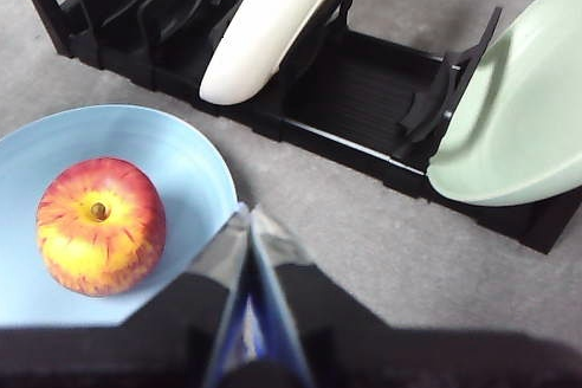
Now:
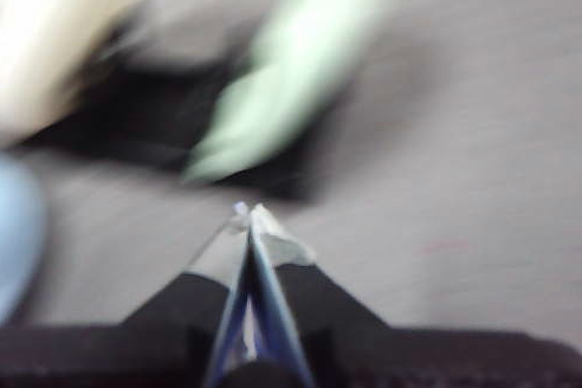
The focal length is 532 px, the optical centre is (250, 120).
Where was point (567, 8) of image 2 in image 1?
out of view
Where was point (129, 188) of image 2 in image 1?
[325, 178]
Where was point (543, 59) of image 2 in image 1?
out of view
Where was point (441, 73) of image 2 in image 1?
out of view
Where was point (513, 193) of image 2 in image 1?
out of view
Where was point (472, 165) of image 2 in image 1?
out of view
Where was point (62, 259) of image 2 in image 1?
hidden
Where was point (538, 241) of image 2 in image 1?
out of view
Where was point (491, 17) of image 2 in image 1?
out of view
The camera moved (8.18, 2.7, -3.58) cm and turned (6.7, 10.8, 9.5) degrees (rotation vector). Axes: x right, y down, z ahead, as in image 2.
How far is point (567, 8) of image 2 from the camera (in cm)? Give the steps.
In image 1: out of view, so can't triangulate
Depth ≈ 50.6 cm
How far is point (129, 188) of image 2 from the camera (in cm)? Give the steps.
In image 1: (325, 178)
Lens distortion: small
Without the rotation = (325, 178) rotated by (-6.7, -10.8, -9.5) degrees = (239, 236)
Shift in x = 239 - 129 = 110 px
Pixels from centre = 239 - 250 = -11 px
Depth = (focal length * move right - pixels from centre * move ahead) / shift = (532 * 8.18 - (-11) * (-3.58)) / 110 = (4351.76 - 39.38) / 110 = 4312.38 / 110 = 39.2 cm
